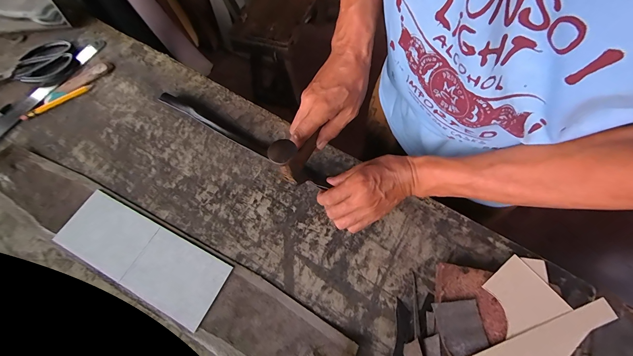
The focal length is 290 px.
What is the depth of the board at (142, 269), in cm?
38.7
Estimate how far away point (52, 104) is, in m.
0.503
